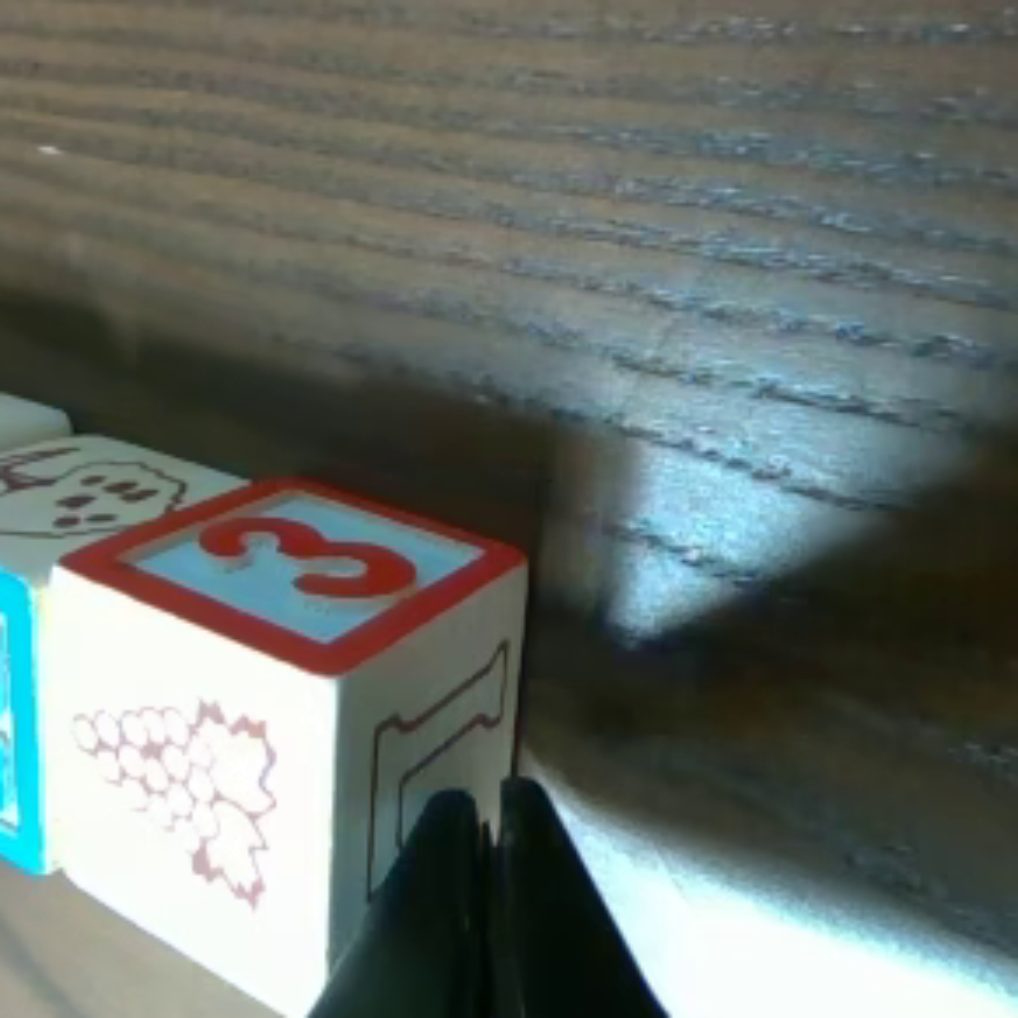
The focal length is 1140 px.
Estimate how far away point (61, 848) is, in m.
0.098
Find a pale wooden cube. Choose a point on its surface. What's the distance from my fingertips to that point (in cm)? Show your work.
Where the fingertips would meet: pixel (459, 880), depth ~ 9.5 cm
Pale wooden cube: pixel (281, 631), depth ~ 8.3 cm
Ahead = object depth - fingertip depth = 8.3 - 9.5 = -1.2 cm
Right of the fingertips ~ -1.3 cm
Down from the fingertips ~ -2.3 cm
Distance = sqrt(ahead**2 + right**2 + down**2) = sqrt((-1.2)**2 + (-1.3)**2 + (-2.3)**2) = 2.9 cm
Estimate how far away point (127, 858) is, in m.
0.093
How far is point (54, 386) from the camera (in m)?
0.132
